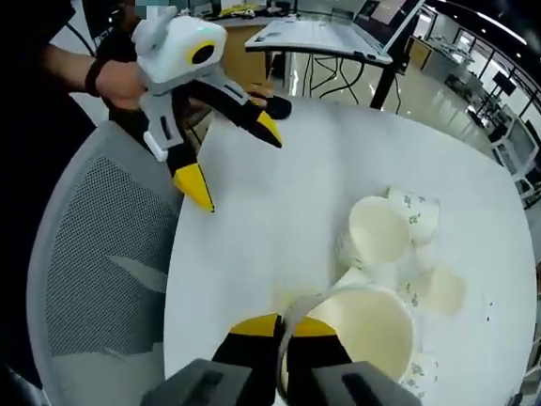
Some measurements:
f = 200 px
Of the two, pixel (x=183, y=318) and pixel (x=440, y=156), the farther is pixel (x=440, y=156).
The depth of pixel (x=231, y=119) is 9 in.
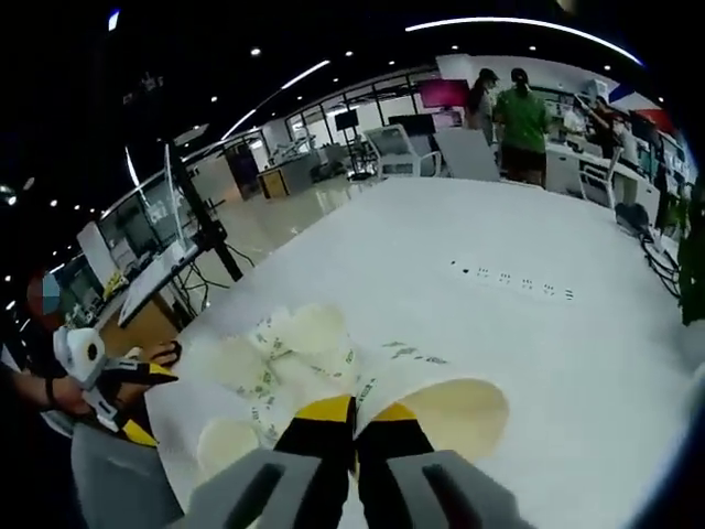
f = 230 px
Of the two, pixel (x=425, y=213) and pixel (x=277, y=141), the farther is pixel (x=277, y=141).
The depth of pixel (x=534, y=206) is 20 in.
